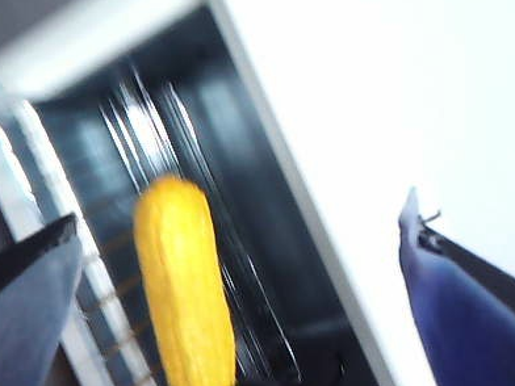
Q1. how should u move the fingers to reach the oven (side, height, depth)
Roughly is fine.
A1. 7 centimetres to the left, then 1 centimetre up, then 20 centimetres forward.

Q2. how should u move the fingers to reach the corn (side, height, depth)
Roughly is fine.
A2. 3 centimetres to the left, then 13 centimetres down, then 14 centimetres forward.

